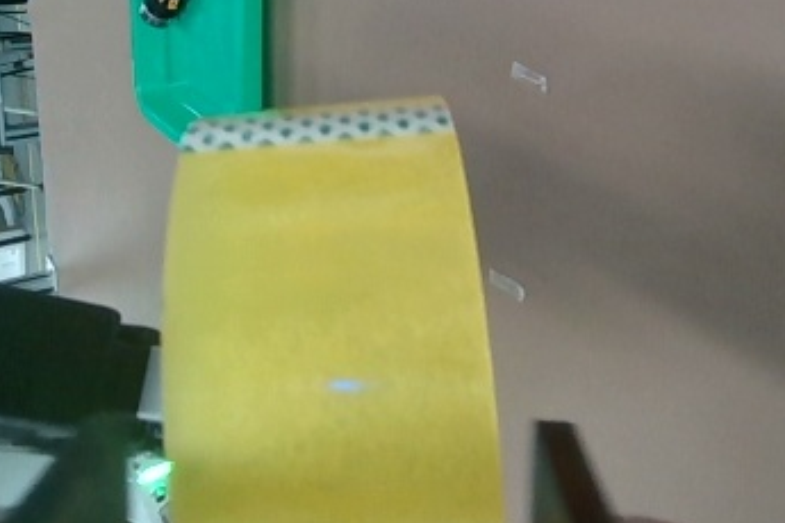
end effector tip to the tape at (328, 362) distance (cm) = 3
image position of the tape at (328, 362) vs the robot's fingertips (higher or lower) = higher
